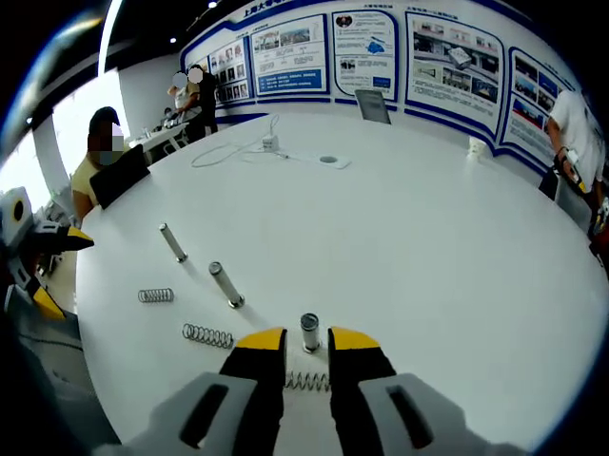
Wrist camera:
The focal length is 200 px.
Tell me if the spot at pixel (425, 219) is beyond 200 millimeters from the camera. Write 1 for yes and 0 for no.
1
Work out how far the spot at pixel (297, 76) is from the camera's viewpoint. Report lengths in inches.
72.7
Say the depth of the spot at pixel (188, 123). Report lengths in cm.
178.5
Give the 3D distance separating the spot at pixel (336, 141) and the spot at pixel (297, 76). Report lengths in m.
2.100
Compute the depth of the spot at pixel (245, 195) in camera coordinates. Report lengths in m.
0.335
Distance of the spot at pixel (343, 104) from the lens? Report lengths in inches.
72.2
